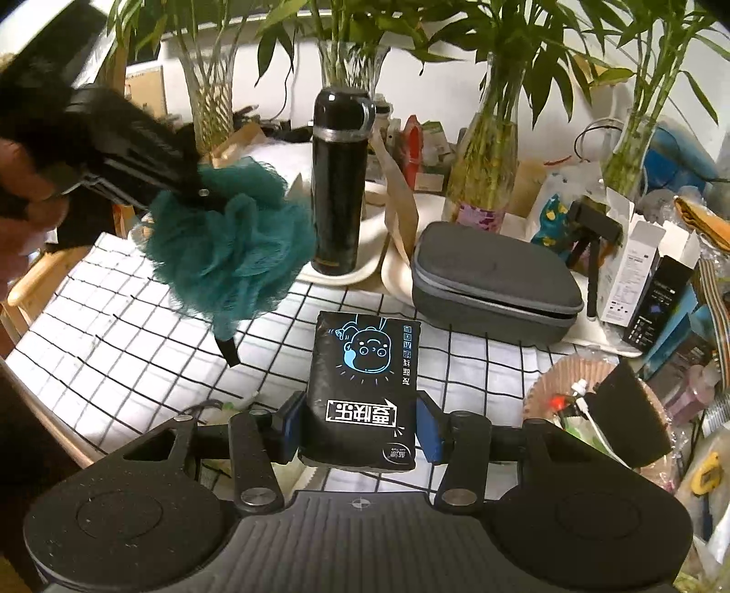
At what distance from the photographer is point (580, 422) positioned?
28.0cm

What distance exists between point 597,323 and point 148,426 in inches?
23.70

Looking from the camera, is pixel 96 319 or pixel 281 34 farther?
pixel 281 34

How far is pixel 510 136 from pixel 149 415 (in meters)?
0.58

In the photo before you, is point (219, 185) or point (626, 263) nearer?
point (219, 185)

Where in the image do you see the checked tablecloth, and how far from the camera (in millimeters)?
(113,319), 372 millimeters

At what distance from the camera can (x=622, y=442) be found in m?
0.26

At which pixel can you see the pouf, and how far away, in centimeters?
[233,255], 18.8 centimeters

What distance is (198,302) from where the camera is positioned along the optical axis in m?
0.20

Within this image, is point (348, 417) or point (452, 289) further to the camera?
point (452, 289)

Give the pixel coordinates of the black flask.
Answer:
(339, 182)

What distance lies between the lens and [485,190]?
0.47 meters

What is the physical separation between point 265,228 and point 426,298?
8.38 inches

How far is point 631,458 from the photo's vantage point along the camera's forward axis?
0.25 meters

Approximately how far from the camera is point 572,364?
35.2 cm

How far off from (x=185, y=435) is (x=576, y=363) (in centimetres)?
41.5

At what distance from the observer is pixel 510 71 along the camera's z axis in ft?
1.15

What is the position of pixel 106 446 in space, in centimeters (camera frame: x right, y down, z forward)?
(-26.1, 13.3, 26.1)

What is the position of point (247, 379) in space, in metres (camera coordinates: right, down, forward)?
(-0.118, 0.065, 0.341)

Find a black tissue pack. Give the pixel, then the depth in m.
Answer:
(365, 387), 0.130 m

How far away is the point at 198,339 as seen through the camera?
36.9cm
